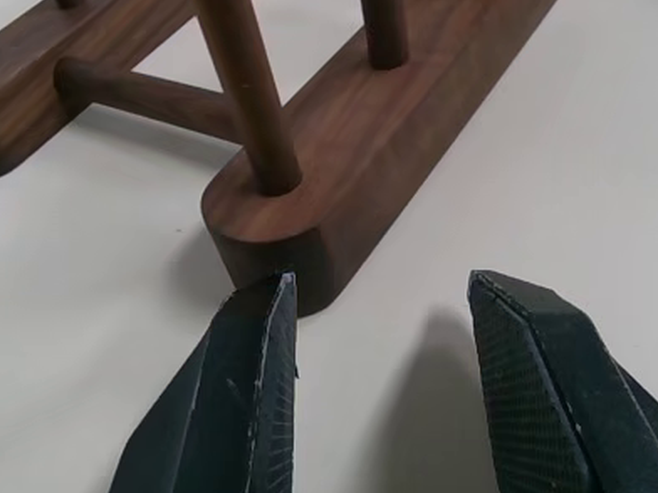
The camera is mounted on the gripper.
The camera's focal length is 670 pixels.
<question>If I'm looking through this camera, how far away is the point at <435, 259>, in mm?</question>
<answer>127mm</answer>
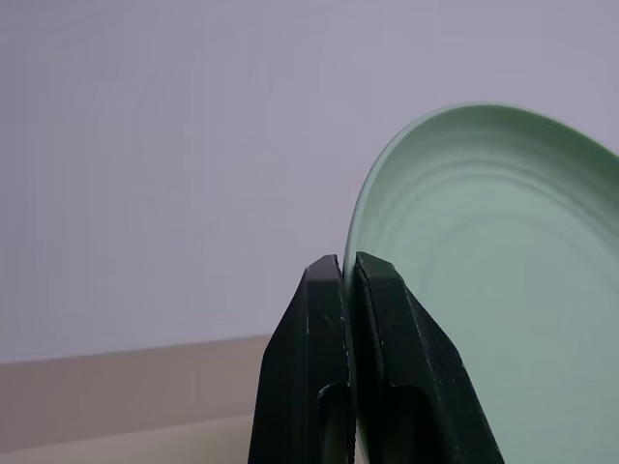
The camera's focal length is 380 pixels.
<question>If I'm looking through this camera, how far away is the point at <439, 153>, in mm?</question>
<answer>142mm</answer>
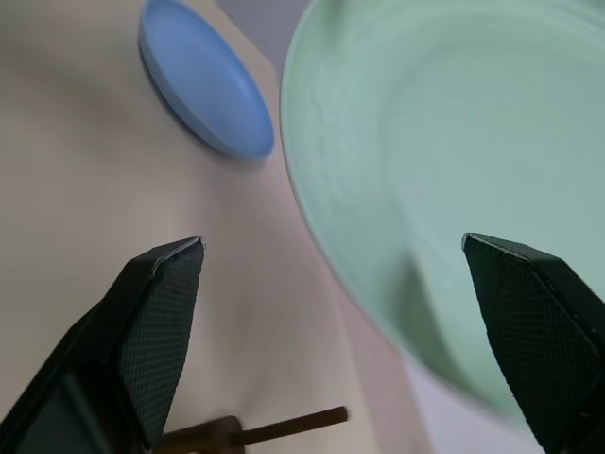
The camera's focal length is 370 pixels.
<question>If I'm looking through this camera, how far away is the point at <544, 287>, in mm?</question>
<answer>69mm</answer>
